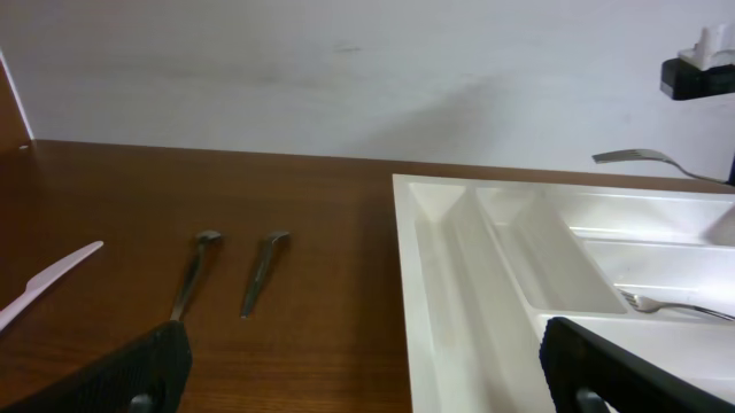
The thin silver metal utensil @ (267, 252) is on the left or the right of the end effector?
left
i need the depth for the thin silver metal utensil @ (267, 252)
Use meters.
0.39 m
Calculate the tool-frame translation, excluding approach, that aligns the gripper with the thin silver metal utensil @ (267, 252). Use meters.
left 0.11 m / down 0.14 m
